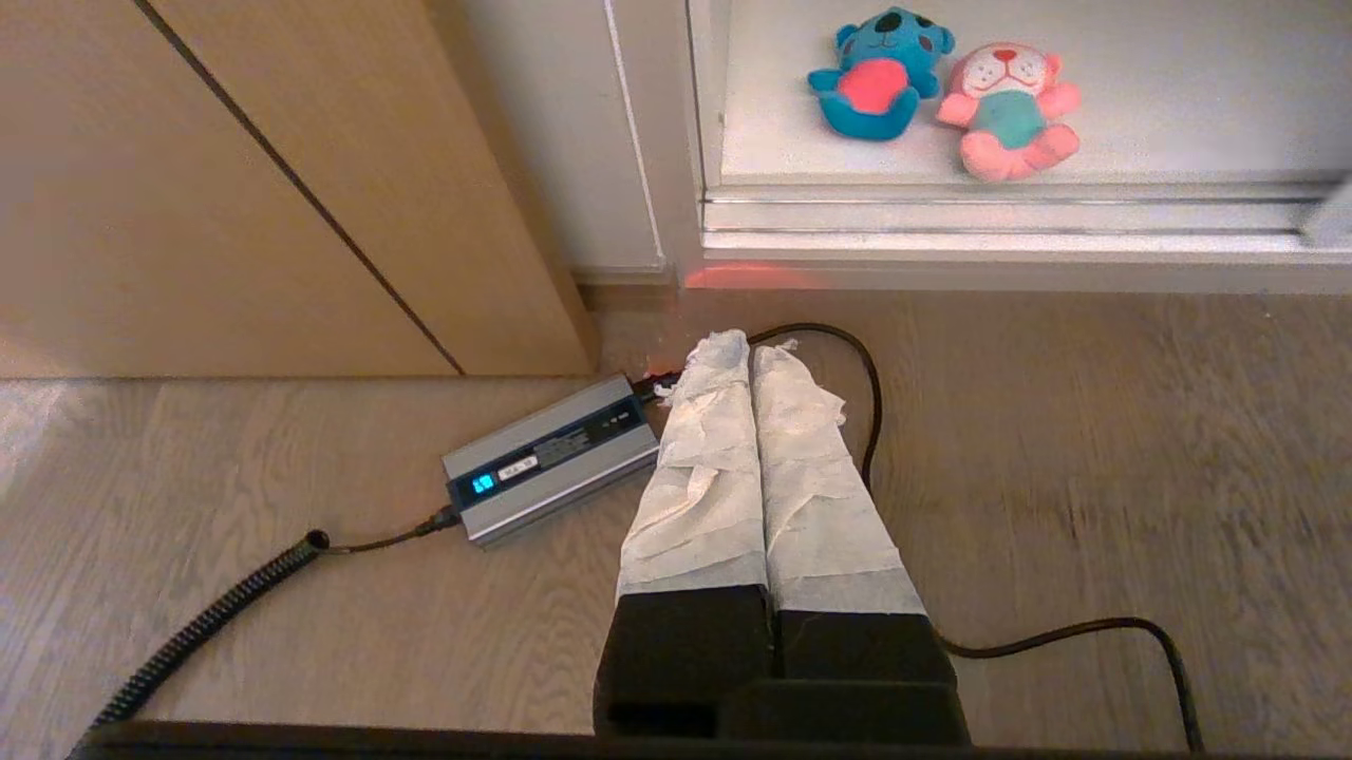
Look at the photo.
the grey power box at pixel column 584, row 441 overall length (mm): 216
required jaw opening for the grey power box at pixel column 584, row 441 (mm): 104
viewer distance to the grey power box at pixel column 584, row 441 (mm): 725
